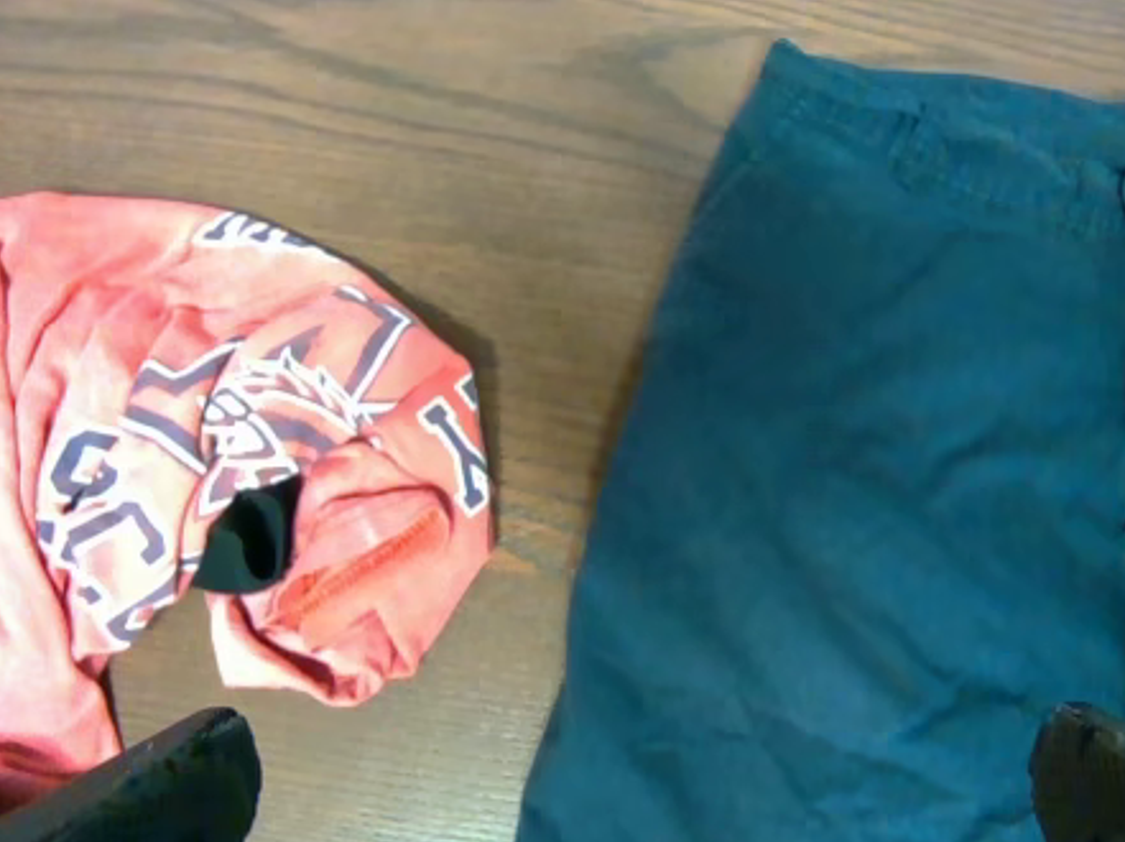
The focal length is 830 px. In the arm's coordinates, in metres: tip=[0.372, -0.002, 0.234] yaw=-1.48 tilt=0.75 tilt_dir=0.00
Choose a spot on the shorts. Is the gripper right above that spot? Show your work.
Shorts: at (1031, 345)
Where the gripper would land: (596, 716)
Offset right in the picture ~ 0.195 m
Offset up in the picture ~ 0.164 m
Picture right, in the arm's axes = (cos(yaw), sin(yaw)) = (cos(-1.48), sin(-1.48)) = (0.091, -0.996)
Picture up, in the arm's axes = (-sin(yaw), cos(yaw)) = (0.996, 0.091)
Move = offset right * picture right + offset up * picture up = 0.195 * (0.091, -0.996) + 0.164 * (0.996, 0.091) = (0.181, -0.179) m
Goal = tip + move = (0.372, -0.002) + (0.181, -0.179) = (0.553, -0.181) m
Length of the move = sqrt(0.181**2 + (-0.179)**2) = 0.255 m
Lined up (within 0.02 m)? 0.255 >= 0.02, so no
